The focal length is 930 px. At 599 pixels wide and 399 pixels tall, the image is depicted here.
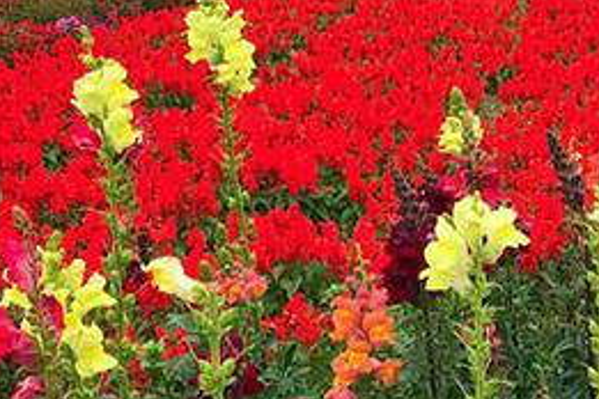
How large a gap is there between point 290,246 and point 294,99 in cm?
304

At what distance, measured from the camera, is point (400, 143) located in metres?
6.96

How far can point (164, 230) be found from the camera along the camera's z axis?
5099mm

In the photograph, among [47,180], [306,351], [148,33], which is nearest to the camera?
[306,351]

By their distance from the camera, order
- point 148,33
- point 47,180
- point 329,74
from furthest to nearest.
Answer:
point 148,33 → point 329,74 → point 47,180

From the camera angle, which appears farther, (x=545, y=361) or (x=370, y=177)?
(x=370, y=177)

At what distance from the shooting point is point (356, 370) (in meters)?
2.78

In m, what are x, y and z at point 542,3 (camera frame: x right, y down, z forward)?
(3.04, -2.46, 11.29)

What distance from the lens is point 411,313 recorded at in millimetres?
3762

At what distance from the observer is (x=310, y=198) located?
254 inches

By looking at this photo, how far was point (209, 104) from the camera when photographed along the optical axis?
8.16 m

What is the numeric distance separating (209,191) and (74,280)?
3689 mm

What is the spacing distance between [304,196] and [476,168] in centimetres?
366

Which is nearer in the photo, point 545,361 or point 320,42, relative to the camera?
point 545,361

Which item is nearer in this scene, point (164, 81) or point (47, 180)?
point (47, 180)

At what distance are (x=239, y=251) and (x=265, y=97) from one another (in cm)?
477

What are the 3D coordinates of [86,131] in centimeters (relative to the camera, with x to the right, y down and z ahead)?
(-66, -22, 305)

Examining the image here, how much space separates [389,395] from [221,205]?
323 centimetres

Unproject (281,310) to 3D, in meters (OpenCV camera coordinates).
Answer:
(-0.09, 0.58, 5.08)

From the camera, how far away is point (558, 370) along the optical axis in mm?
3372

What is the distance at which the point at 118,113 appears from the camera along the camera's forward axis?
2705mm

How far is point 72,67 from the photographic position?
9.14 metres

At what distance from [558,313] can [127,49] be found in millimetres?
6995
